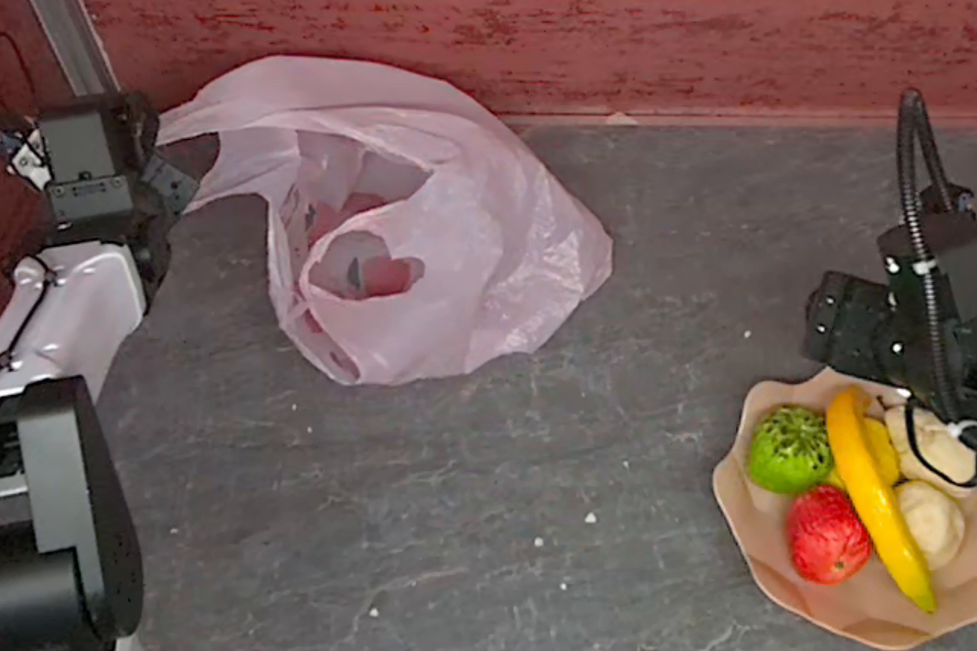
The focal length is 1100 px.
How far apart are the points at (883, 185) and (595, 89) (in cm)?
33.4
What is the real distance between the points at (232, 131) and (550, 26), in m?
0.357
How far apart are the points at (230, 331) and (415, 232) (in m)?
0.257
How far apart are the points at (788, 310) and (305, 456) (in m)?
0.478
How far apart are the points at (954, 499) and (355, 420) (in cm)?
52.3
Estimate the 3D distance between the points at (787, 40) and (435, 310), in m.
0.500
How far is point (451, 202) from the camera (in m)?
0.921
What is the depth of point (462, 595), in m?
0.895
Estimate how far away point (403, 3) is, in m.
1.148
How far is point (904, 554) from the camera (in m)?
0.845
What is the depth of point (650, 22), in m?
1.161
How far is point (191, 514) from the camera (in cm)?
94.2
